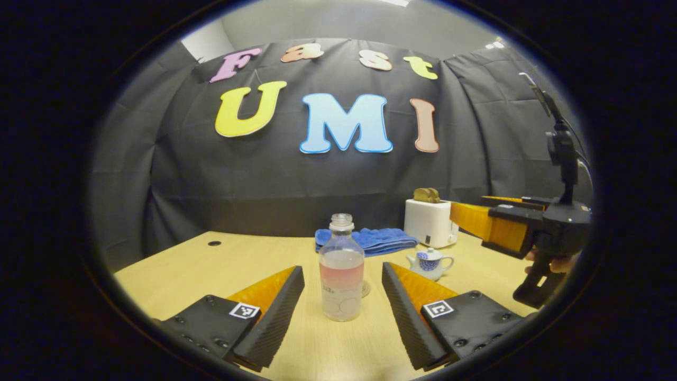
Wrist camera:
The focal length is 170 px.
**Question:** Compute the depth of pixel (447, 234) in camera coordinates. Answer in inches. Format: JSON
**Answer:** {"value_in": 17.6}

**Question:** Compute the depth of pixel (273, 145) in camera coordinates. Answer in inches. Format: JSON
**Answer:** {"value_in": 24.4}

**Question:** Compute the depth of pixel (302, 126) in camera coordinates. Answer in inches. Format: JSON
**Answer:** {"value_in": 24.4}

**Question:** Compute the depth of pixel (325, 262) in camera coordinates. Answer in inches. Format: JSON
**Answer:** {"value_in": 7.7}

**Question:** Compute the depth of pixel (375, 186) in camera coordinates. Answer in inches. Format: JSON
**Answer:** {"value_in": 25.2}

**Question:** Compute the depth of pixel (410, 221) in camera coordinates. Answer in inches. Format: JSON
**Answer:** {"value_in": 23.3}

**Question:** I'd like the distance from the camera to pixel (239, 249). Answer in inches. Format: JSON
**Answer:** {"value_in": 19.2}

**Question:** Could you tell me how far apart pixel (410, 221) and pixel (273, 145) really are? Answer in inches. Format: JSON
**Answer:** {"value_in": 25.1}

